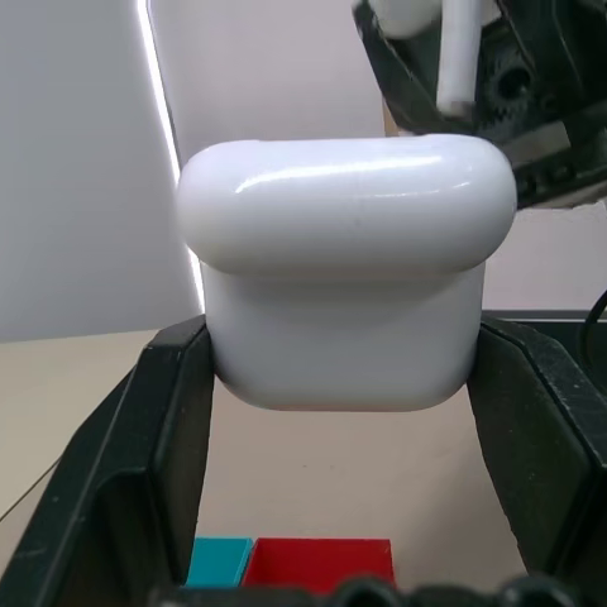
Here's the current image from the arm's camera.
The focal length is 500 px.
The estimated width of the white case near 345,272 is 4.6 centimetres.
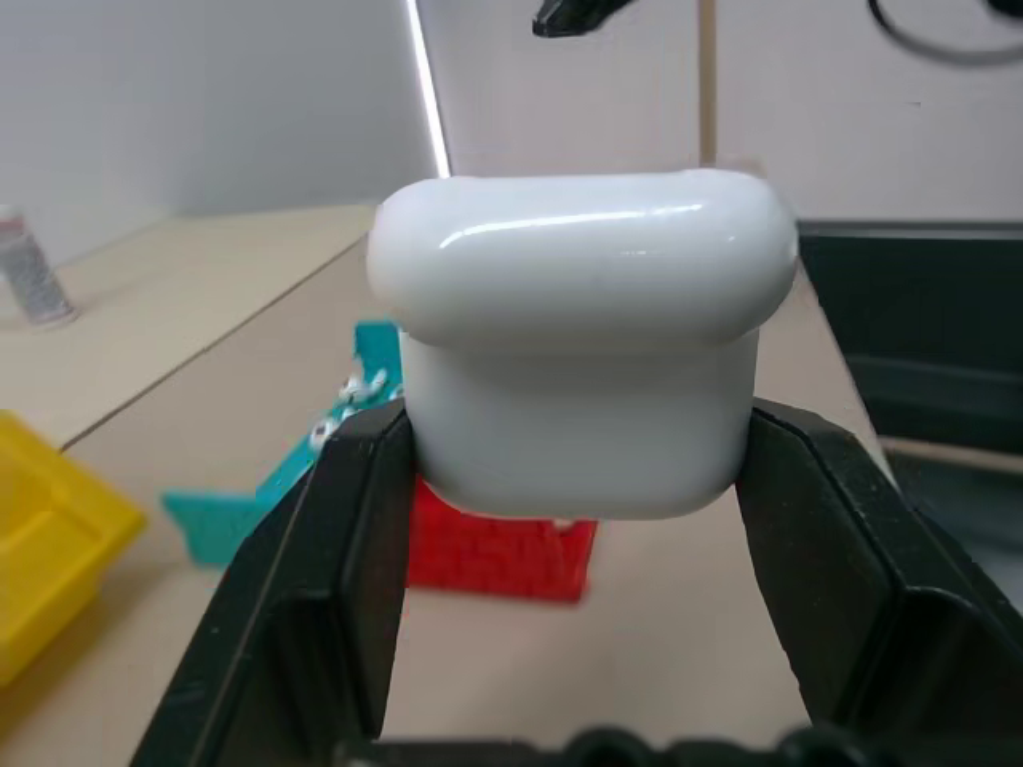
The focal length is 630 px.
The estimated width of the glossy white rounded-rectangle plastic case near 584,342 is 4.7 centimetres.
